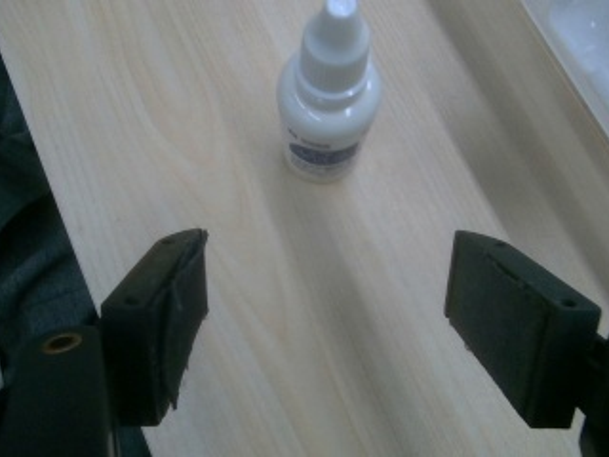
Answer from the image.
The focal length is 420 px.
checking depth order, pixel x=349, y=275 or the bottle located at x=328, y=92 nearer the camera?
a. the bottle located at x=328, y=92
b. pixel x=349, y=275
a
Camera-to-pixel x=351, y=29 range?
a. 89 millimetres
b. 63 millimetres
a
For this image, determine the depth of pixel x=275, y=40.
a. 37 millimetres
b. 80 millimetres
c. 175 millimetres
c
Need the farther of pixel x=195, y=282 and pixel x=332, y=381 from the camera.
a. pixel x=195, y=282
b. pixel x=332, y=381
b
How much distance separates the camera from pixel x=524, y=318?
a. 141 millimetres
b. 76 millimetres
b
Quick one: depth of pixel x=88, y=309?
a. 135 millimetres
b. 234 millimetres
b
